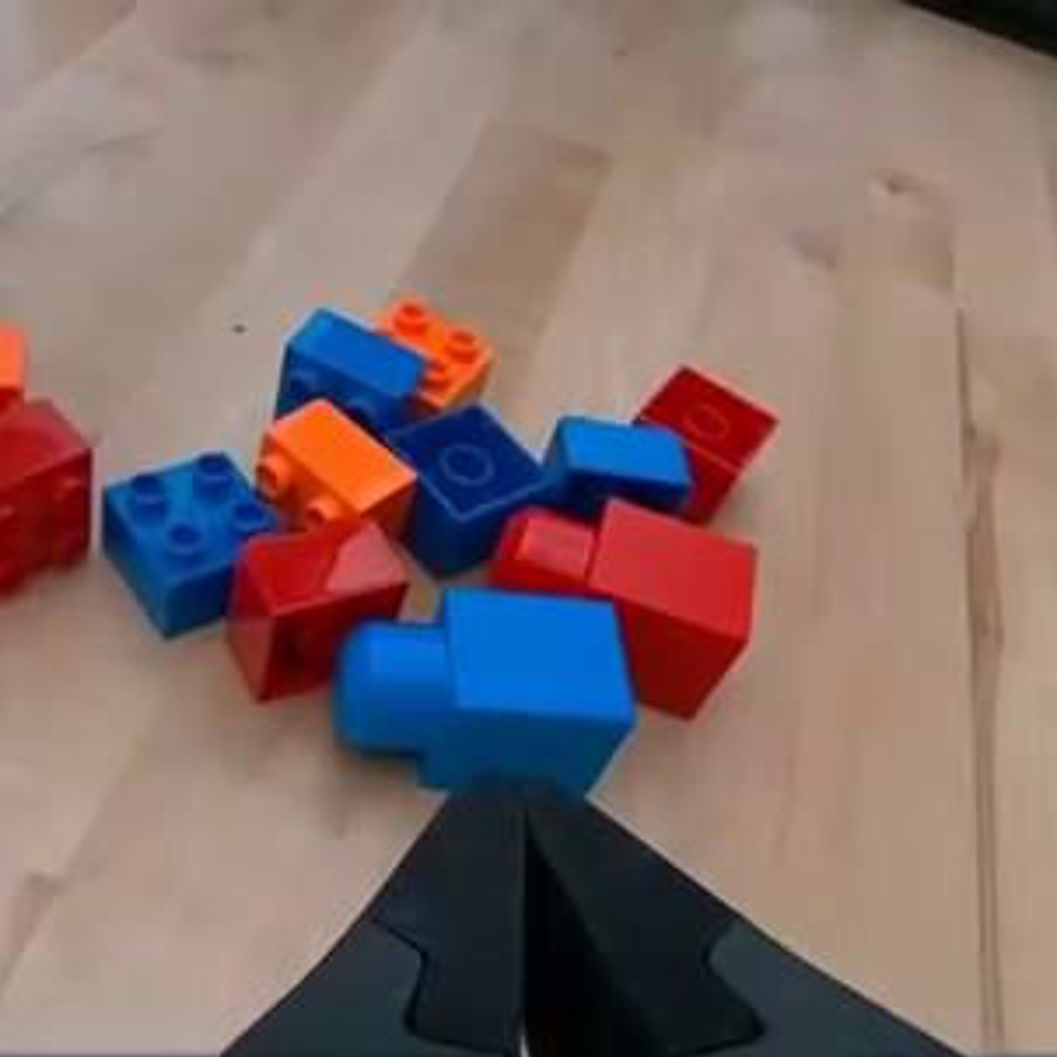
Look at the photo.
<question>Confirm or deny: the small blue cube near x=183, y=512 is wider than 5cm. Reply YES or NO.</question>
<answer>NO</answer>
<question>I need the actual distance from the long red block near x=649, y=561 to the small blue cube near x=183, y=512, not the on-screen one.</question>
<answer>around 10cm</answer>
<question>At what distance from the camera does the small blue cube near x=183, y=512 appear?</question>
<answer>around 25cm</answer>
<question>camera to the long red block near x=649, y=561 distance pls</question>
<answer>around 26cm</answer>
